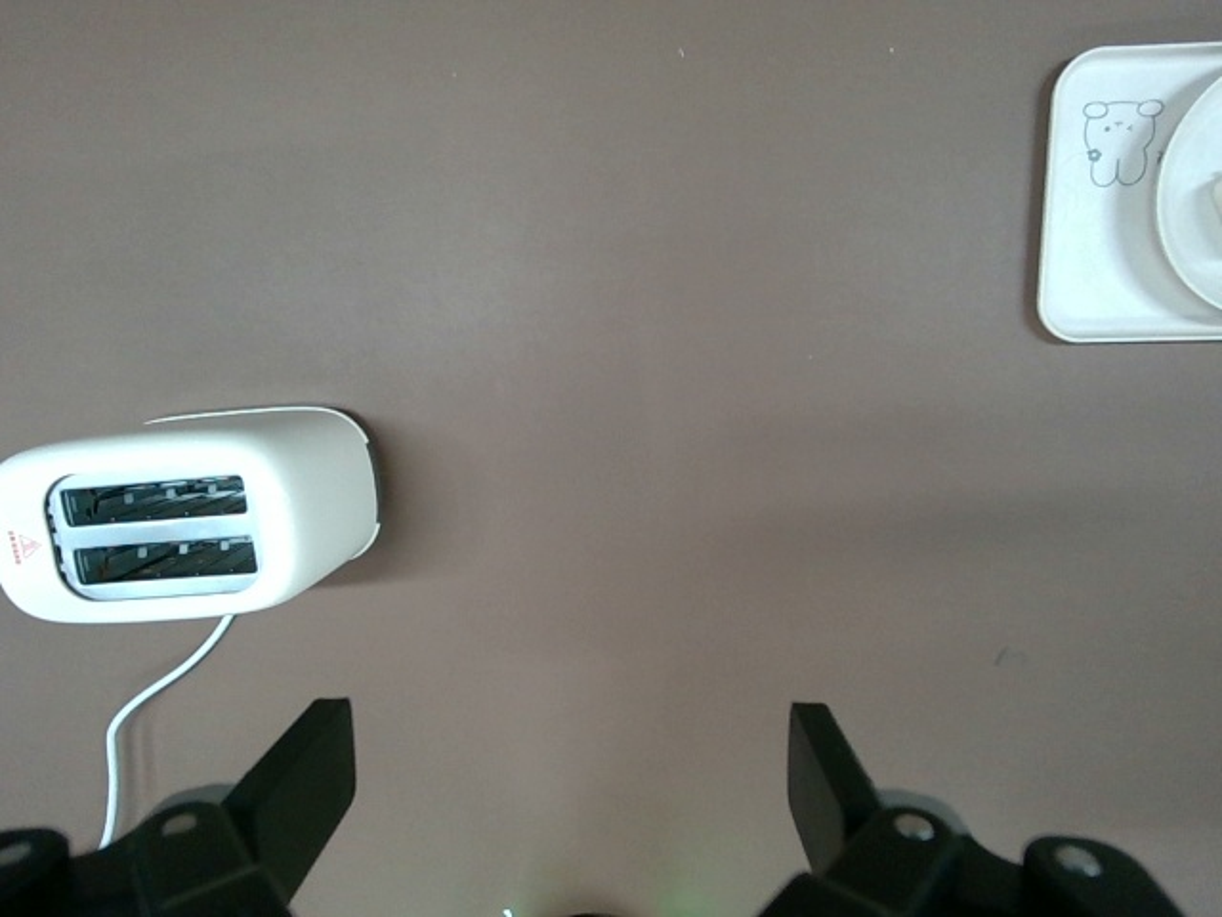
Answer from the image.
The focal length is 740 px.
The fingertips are 0.474 m off the table.
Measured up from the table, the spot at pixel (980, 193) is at 0.000 m.
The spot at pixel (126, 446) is 0.151 m above the table.
